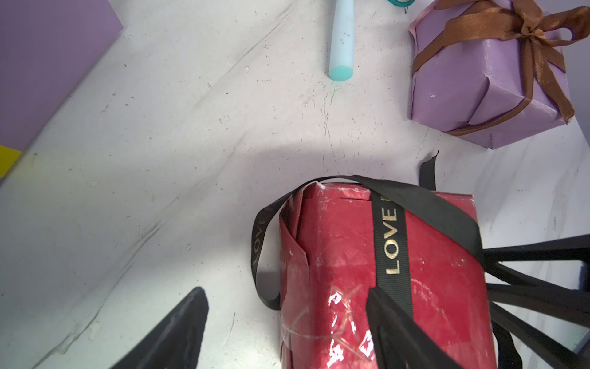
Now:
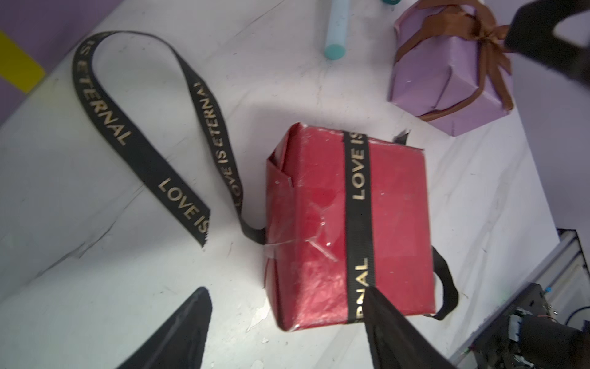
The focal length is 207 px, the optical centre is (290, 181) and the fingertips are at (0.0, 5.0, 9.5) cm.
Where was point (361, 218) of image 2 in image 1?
[396, 298]
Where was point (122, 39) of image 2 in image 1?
[104, 97]
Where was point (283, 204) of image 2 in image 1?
[299, 284]
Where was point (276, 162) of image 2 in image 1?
[288, 223]
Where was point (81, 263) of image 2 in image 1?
[67, 359]
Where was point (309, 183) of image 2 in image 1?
[329, 261]
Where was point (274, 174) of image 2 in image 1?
[288, 241]
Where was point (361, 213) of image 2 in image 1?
[396, 292]
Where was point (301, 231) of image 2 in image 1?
[322, 325]
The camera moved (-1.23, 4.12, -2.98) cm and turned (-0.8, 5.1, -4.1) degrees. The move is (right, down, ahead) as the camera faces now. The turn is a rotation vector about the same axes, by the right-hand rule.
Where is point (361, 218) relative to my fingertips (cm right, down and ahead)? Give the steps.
Same point in image 1: (396, 298)
Lens distortion: small
Without the rotation = (396, 298) rotated by (0.8, -5.1, 4.1) degrees = (365, 296)
Shift in y = 296 - 218 = 78 px
Pixels from centre = 296 - 181 = 115 px
Depth = (focal length * move down - pixels from centre * move ahead) / shift = (207 * 4.12 - 115 * (-2.98)) / 78 = (852.84 - (-342.7)) / 78 = 1195.54 / 78 = 15.3 cm
Right of the camera ~ 5.3 cm
Down from the camera ~ 2.5 cm
From the fingertips = (right, down, depth) - fingertips = (5.3, 2.5, 15.3) - (0.0, 5.0, 9.5) = (5.3, -2.5, 5.8) cm
Between the fingers? no
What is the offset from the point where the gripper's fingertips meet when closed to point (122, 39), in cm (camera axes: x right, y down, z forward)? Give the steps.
Same point in image 1: (104, 97)
Lens distortion: small
Without the rotation = (104, 97) rotated by (0.8, -5.1, 4.1) degrees = (74, 71)
Shift in x = 74 - 122 = -48 px
Pixels from centre = 74 - 290 = -216 px
Depth = (focal length * move right - pixels from centre * move ahead) / shift = (207 * (-1.23) - (-216) * (-2.98)) / (-48) = (-254.61 - 643.68) / (-48) = -898.29 / (-48) = 18.7 cm
Right of the camera ~ -15.2 cm
Down from the camera ~ -12.1 cm
From the fingertips = (right, down, depth) - fingertips = (-15.2, -12.1, 18.7) - (0.0, 5.0, 9.5) = (-15.2, -17.1, 9.2) cm
Between the fingers? no
